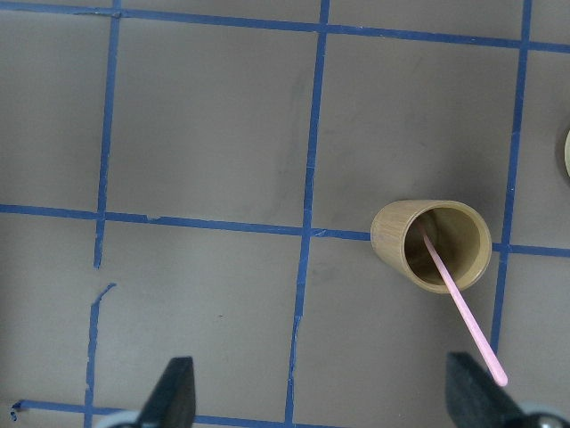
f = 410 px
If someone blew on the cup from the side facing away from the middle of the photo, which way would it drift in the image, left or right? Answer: Left.
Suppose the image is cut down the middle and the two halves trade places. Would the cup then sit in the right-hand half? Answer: No.
